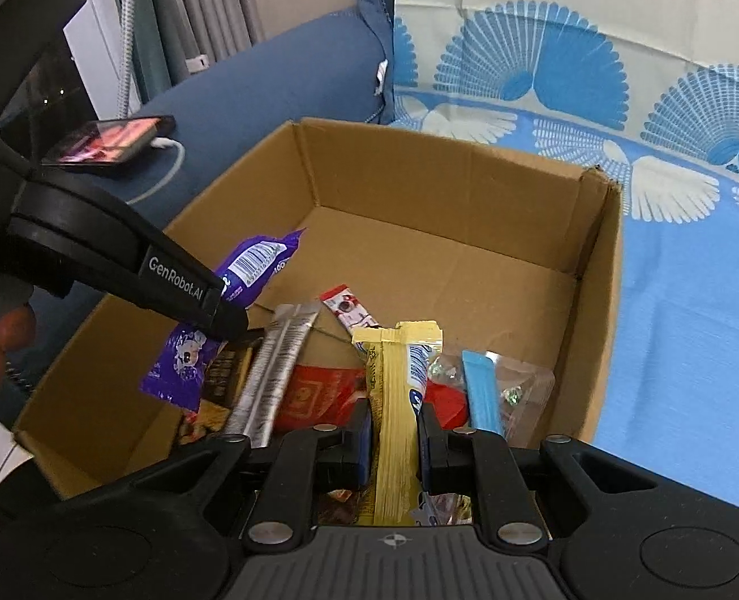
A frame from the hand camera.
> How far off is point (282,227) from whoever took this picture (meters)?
0.383
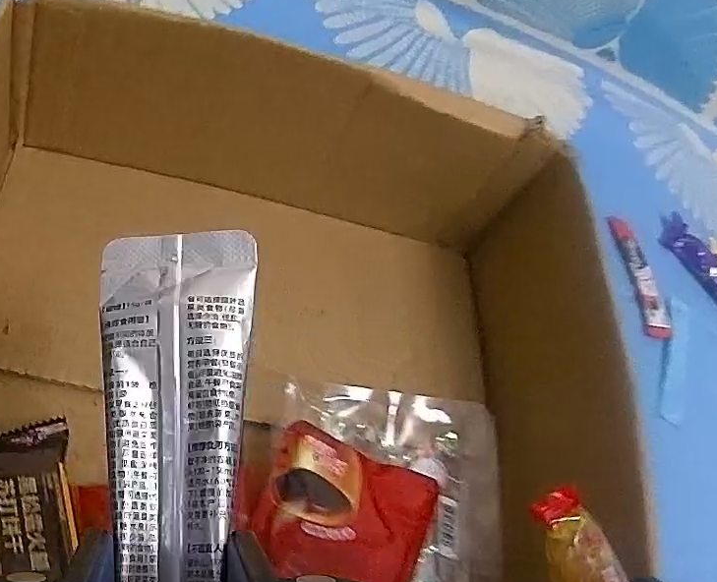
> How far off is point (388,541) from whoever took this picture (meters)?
0.291
